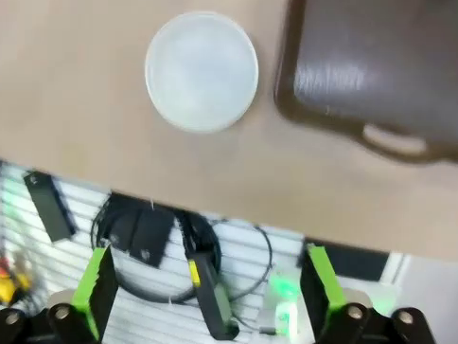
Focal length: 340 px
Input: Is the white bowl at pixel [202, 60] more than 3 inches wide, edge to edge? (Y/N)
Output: Y
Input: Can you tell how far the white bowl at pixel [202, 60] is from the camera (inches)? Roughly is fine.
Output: Looking through the camera, the white bowl at pixel [202, 60] is about 15 inches away.
